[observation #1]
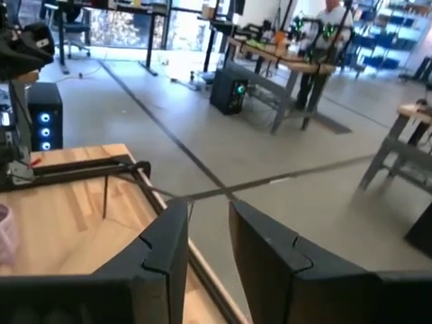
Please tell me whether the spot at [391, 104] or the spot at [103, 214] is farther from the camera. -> The spot at [391, 104].
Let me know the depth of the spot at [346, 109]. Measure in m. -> 5.29m.
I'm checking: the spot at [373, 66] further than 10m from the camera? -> No.
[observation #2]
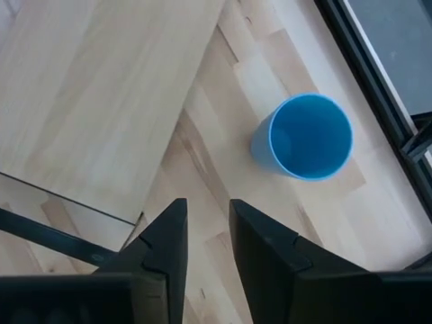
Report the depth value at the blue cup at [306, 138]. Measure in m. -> 0.34m.
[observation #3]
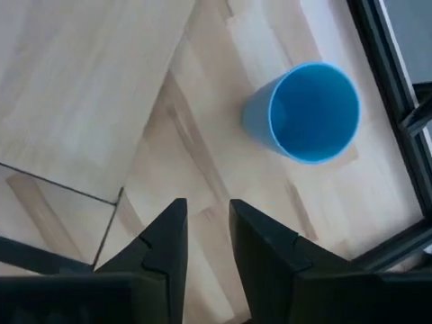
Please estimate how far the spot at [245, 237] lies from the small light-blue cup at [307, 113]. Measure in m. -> 0.24m.
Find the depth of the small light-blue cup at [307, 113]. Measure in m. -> 0.31m.
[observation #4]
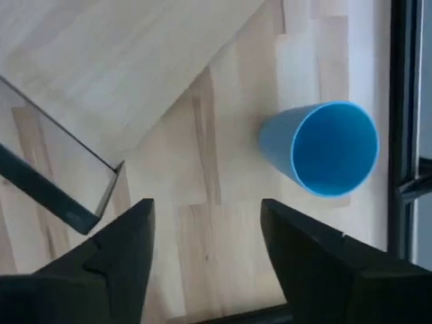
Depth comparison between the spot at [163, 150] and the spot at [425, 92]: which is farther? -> The spot at [425, 92].
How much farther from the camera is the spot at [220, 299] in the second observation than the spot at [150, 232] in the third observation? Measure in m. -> 0.27m.
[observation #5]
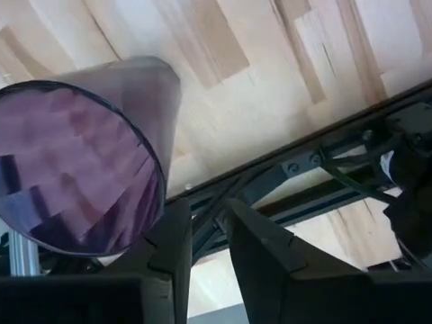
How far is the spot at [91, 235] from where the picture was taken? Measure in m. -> 0.15m.
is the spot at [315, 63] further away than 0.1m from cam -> Yes.
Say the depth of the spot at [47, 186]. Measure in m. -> 0.14m.
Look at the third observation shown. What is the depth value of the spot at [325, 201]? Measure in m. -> 0.36m.
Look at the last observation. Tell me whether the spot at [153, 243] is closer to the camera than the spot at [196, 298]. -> Yes.
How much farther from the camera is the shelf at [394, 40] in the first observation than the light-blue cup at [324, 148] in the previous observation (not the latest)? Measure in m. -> 5.47m.
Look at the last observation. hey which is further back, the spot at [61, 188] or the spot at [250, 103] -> The spot at [250, 103].
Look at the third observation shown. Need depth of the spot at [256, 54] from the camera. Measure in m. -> 0.32m.
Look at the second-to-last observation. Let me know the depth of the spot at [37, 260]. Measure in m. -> 0.30m.
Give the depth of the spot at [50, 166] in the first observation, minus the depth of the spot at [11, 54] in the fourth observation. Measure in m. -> 0.60m.
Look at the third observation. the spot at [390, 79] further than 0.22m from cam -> Yes.
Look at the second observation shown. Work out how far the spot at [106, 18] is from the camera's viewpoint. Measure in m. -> 0.30m.
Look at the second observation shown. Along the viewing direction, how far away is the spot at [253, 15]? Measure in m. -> 0.37m.
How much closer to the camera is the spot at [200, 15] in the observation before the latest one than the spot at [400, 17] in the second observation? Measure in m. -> 1.14m.
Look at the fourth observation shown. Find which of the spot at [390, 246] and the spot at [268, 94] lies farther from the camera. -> The spot at [390, 246].
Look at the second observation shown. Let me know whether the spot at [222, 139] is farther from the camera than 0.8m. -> No.
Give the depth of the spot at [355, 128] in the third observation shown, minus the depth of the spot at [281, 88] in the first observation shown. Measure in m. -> -3.30m.
